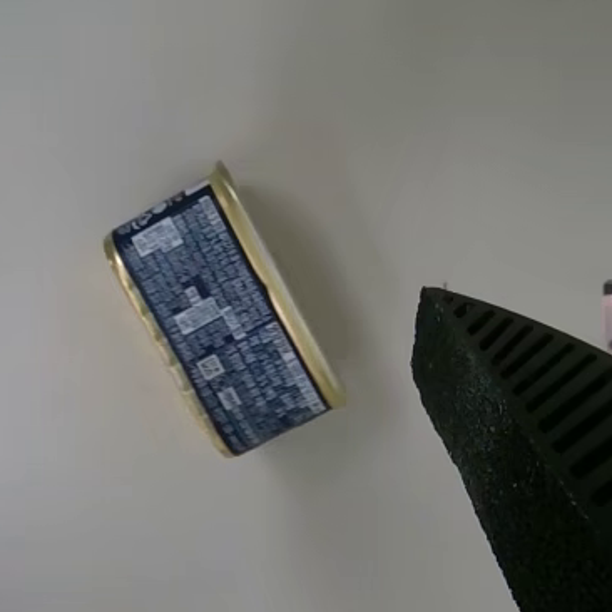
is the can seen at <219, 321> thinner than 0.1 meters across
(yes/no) Yes
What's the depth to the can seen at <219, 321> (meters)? 0.226 meters
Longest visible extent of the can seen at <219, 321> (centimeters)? 9.1 centimeters
